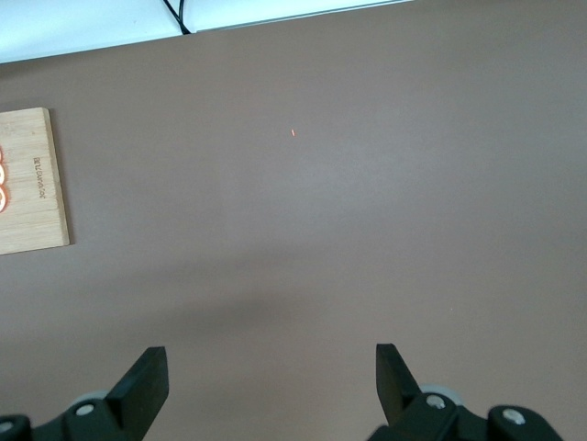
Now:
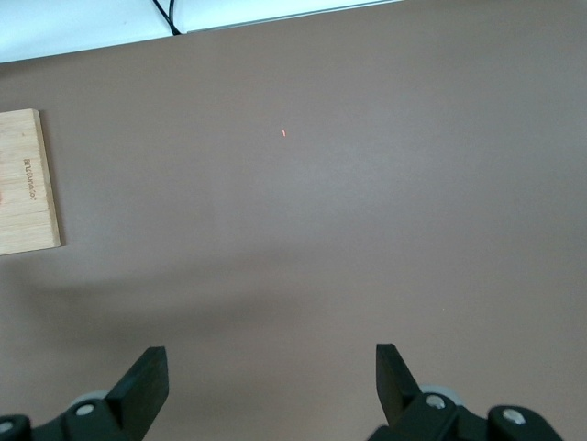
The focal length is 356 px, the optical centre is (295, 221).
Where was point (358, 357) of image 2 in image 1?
[366, 357]
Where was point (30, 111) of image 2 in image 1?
[40, 110]
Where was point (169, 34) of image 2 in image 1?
[178, 33]
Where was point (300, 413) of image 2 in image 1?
[308, 413]
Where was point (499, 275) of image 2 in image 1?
[507, 275]
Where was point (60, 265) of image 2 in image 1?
[68, 264]
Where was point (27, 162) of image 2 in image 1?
[36, 160]
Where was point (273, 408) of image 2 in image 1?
[281, 407]
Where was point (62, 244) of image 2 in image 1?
[71, 243]
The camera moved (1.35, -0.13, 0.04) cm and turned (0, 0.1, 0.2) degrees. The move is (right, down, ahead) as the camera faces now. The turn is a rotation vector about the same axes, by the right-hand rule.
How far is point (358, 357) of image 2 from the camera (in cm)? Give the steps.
In image 1: (366, 357)
Lens distortion: small
Corrected for the turn = (366, 357) rotated by (0, -0.1, -0.2) degrees = (366, 357)
Shift in x = 366 - 358 = 8 px, too small to triangulate
Estimated depth: about 62.1 cm
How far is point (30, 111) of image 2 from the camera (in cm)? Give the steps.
In image 1: (40, 110)
Lens distortion: small
Corrected for the turn = (40, 110) rotated by (0, -0.1, -0.2) degrees = (39, 111)
Shift in x = 39 - 30 = 9 px, too small to triangulate
Estimated depth: about 59.2 cm
